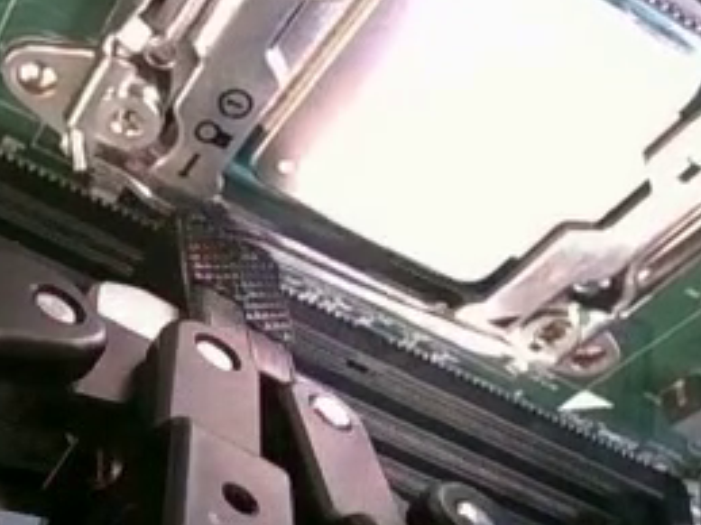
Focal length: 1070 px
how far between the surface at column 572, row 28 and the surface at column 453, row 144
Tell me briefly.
2.0 centimetres
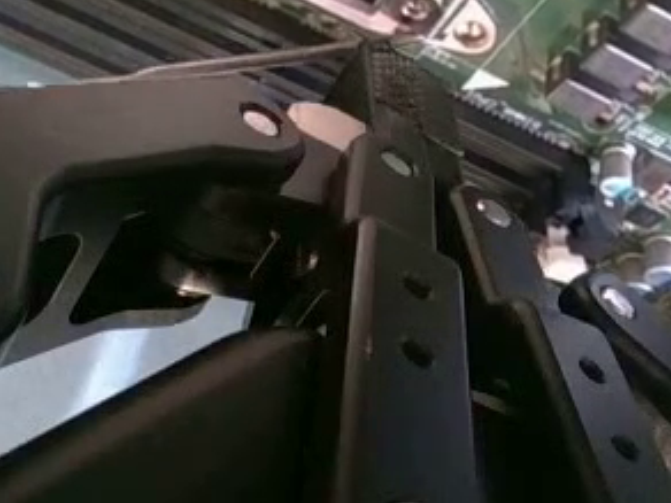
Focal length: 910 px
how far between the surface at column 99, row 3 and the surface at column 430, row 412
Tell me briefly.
11.7 centimetres
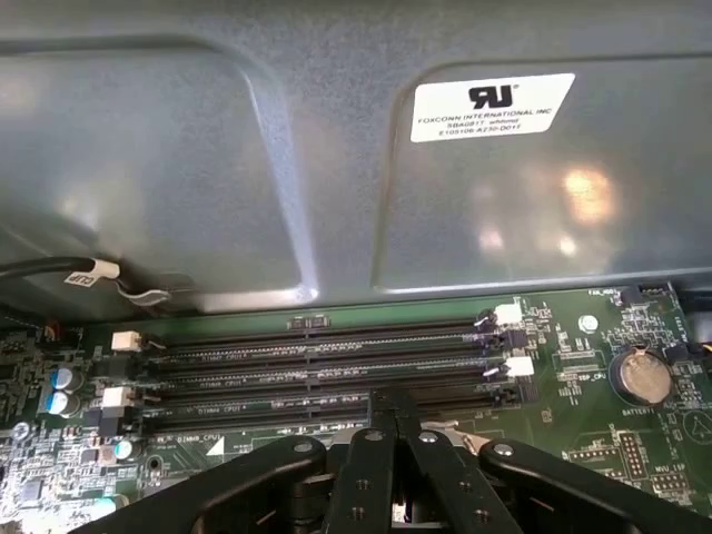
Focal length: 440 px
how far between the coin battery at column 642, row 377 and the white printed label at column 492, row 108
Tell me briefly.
14.1 centimetres
